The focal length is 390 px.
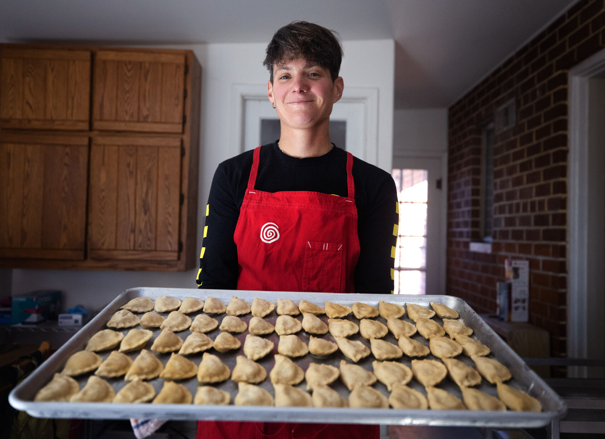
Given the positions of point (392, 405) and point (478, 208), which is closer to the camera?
point (392, 405)

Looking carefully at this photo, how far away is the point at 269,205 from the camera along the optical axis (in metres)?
1.17

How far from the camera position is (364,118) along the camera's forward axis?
2.86 m

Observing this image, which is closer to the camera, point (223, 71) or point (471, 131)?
point (223, 71)

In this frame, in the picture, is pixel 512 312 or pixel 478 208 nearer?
pixel 512 312

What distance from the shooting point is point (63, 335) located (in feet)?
8.87

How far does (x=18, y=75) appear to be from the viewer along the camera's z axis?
2596 mm

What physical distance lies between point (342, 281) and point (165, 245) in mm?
1762

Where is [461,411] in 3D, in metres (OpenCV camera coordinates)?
(0.23, 0.28, 0.57)

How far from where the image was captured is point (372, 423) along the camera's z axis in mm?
554

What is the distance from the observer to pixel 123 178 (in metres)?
2.60

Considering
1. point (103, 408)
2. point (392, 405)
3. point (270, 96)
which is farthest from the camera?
point (270, 96)

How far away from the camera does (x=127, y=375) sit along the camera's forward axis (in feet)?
2.35

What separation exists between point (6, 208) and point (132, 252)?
89 centimetres

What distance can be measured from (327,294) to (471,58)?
2.88 metres

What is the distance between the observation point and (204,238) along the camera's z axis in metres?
1.19

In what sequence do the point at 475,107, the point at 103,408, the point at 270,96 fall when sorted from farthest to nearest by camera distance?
the point at 475,107
the point at 270,96
the point at 103,408

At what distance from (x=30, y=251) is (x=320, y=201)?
2.36 m

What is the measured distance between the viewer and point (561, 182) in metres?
2.39

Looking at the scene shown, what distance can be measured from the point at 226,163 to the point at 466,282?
135 inches

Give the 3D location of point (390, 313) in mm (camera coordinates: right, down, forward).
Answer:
(222, 238, 986)

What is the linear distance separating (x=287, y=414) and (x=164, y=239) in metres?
2.24

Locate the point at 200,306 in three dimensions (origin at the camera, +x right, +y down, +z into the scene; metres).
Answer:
(-0.26, 0.22, 1.00)
